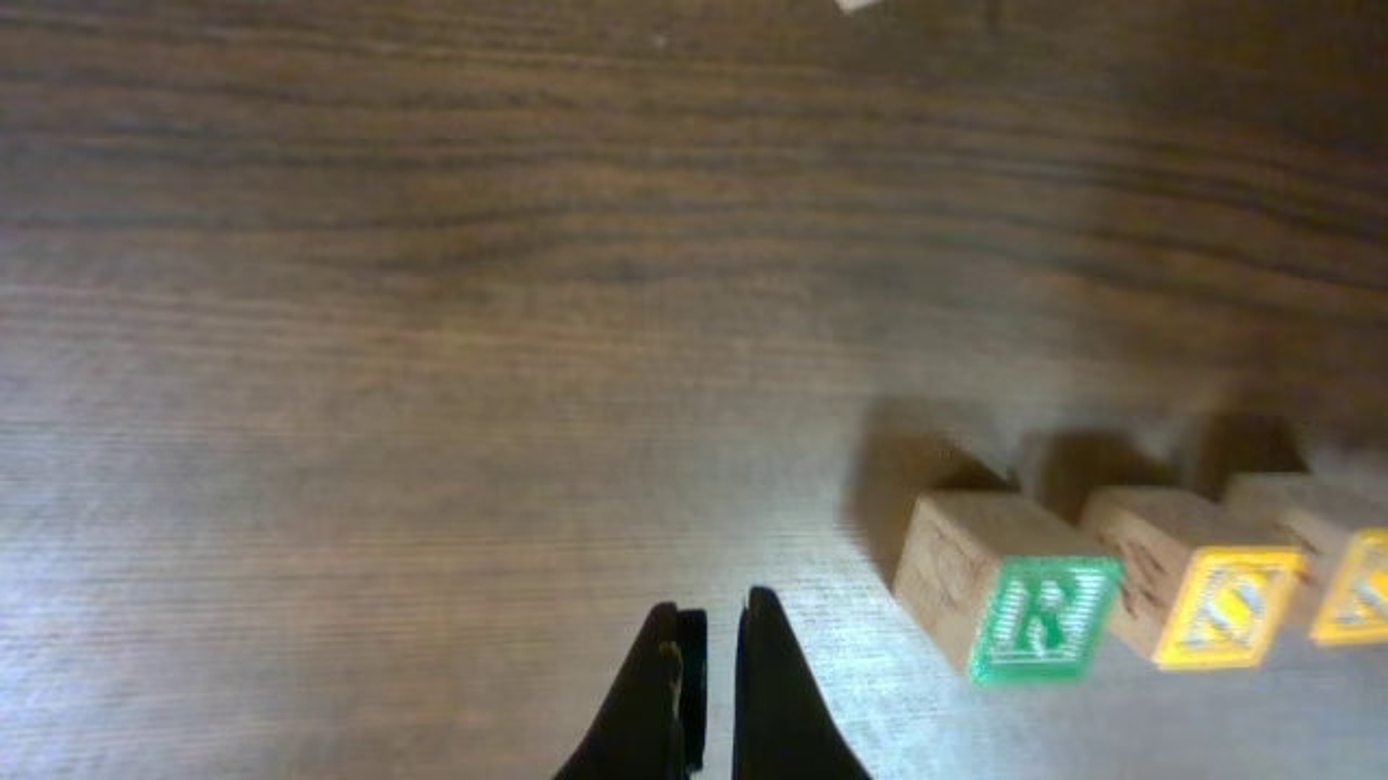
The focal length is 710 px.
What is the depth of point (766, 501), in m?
0.157
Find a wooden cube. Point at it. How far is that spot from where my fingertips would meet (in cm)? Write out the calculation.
Where the fingertips would meet: pixel (688, 639), depth ≈ 9.5 cm
Wooden cube: pixel (1005, 586), depth ≈ 14.1 cm
Forward = object depth − fingertip depth = 14.1 − 9.5 = 4.6 cm
Right of the fingertips ≈ 6.3 cm
Down from the fingertips ≈ 0.6 cm
Straight-line distance = √(forward² + right² + down²) = √(4.6² + 6.3² + 0.6²) = 7.8 cm
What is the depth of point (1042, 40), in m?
0.138
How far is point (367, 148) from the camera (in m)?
0.117
